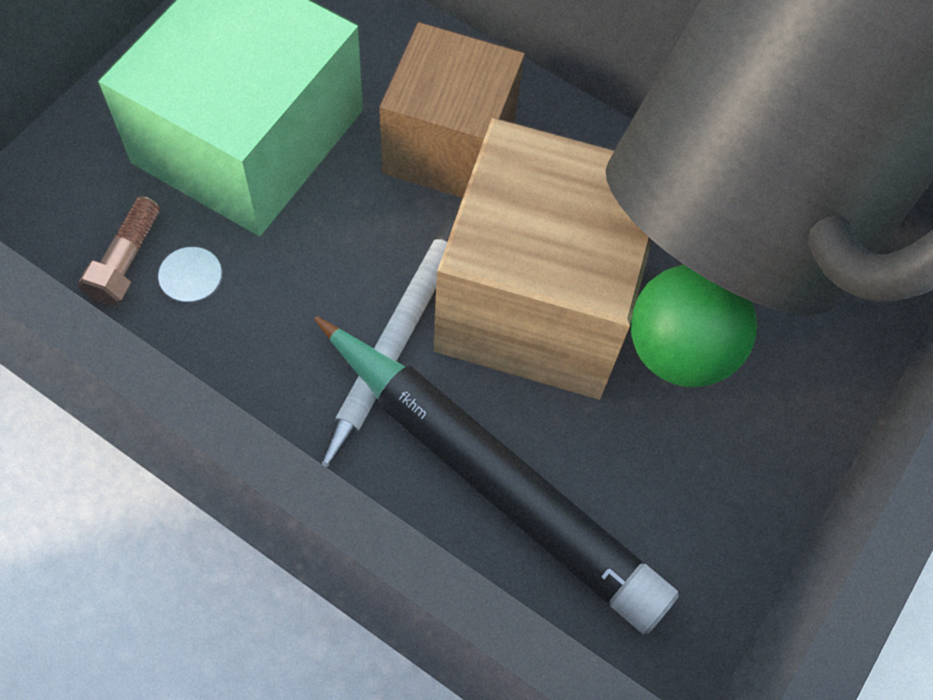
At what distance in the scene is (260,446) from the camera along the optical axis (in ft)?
0.794

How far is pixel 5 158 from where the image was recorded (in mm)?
355

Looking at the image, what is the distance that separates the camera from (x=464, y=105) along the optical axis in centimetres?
33.0

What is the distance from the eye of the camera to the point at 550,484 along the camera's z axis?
0.305 m

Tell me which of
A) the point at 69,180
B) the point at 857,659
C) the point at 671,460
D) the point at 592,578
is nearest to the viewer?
the point at 857,659

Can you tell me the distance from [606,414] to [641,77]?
0.111 m

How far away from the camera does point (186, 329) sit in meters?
0.332

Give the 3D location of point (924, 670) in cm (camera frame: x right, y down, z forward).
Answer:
(12.5, 8.7, 30.3)

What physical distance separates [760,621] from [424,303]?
0.132 m

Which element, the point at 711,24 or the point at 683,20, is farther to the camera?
the point at 683,20

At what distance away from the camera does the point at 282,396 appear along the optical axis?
1.065 feet

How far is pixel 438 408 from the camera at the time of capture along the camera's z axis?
1.015 ft

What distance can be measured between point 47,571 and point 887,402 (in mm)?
247

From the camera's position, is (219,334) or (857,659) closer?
(857,659)

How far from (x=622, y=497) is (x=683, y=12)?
14.2cm

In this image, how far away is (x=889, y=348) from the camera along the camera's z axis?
0.341 meters

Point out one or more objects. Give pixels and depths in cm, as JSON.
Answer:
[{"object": "block", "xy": [237, 100], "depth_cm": 31.9}, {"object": "cube", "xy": [539, 263], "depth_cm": 28.8}]

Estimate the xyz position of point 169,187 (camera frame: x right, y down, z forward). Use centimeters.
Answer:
(-9.5, -5.2, 35.3)
